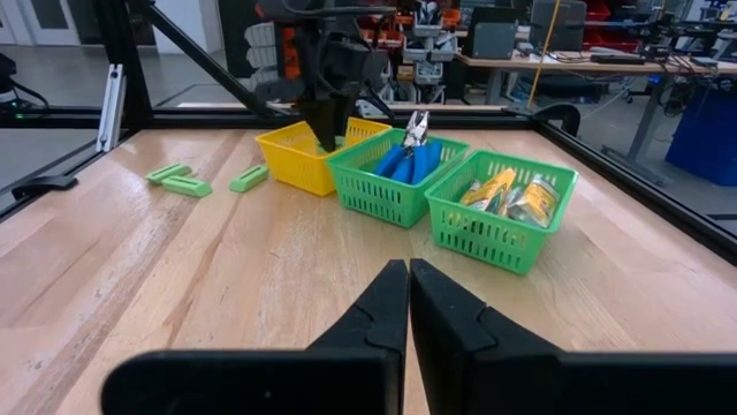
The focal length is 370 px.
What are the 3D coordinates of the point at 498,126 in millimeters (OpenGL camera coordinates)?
(245, 162, -717)

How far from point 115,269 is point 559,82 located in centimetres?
298.3

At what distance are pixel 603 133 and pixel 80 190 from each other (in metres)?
3.704

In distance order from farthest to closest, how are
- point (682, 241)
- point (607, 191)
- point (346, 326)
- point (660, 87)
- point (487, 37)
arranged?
point (660, 87)
point (487, 37)
point (607, 191)
point (682, 241)
point (346, 326)

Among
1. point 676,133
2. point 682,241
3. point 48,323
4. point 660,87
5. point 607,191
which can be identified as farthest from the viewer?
point 676,133

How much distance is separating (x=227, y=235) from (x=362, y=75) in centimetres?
23.0

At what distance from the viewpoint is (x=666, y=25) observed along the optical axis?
2.578 m

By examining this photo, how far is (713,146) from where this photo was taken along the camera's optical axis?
253.9 centimetres

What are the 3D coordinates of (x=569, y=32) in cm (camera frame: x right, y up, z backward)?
(144.4, 129.2, -269.2)

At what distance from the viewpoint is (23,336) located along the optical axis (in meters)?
0.259

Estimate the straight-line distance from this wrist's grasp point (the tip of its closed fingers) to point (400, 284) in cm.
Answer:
2.4

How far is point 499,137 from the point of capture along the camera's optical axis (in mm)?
671

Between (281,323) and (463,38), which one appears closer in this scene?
(281,323)

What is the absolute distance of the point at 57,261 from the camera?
0.332 metres

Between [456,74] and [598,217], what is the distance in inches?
97.83

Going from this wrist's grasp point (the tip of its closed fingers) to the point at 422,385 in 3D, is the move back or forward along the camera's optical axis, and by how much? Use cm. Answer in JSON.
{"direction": "forward", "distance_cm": 12.4}

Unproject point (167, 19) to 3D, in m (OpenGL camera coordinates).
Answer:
(-0.336, 0.317, -0.612)

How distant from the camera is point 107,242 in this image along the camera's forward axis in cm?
35.9

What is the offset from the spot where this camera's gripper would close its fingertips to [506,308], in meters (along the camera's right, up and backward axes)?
(0.097, -0.059, -0.186)

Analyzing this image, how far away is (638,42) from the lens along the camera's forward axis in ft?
10.875

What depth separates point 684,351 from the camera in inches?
10.29

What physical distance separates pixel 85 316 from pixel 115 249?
0.090 meters

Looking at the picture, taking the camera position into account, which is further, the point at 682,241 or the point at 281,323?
the point at 682,241

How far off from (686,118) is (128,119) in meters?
3.442

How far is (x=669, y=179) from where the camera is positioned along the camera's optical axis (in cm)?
260.5

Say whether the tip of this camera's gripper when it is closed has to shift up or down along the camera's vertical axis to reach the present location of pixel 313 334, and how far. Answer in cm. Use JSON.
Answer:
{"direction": "down", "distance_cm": 7.0}

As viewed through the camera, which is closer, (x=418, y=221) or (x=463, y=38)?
(x=418, y=221)
